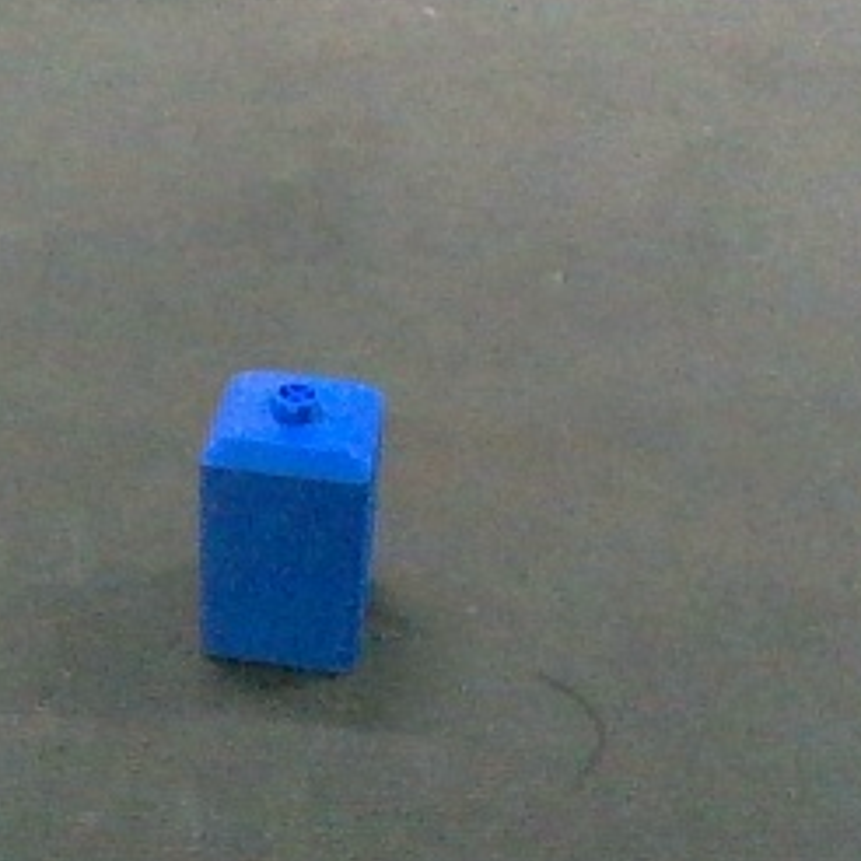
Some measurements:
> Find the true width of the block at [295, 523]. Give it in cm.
about 5 cm
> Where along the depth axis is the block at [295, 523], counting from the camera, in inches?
about 15 in
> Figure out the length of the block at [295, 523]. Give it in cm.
about 8 cm
